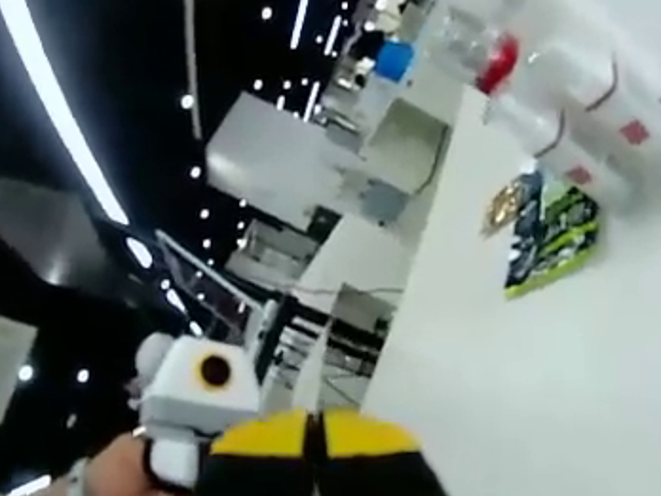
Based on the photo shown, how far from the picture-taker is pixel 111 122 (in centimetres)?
293.2

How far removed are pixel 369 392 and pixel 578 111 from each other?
1.570ft

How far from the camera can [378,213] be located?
4110mm

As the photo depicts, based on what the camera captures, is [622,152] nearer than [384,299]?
Yes

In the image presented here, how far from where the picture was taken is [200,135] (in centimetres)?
446.2

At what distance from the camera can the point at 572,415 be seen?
7.37 inches

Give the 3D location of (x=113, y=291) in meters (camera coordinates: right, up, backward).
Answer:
(-0.569, -0.119, -0.932)

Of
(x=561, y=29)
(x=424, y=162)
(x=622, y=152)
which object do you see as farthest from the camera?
(x=424, y=162)

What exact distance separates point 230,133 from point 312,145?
969 millimetres

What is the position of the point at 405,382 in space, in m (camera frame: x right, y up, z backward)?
(0.091, -0.163, -0.458)

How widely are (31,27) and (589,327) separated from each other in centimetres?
219.8

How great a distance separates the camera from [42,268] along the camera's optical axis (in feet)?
2.872

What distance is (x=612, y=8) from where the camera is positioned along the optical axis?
0.278m

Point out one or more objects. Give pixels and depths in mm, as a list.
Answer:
- sachet [553,236]: 290 mm
- bottles [616,122]: 165 mm

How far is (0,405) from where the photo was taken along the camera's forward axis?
204.8cm

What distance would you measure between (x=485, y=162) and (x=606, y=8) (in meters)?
0.279

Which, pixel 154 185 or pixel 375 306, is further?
pixel 154 185

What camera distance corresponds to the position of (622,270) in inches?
7.82
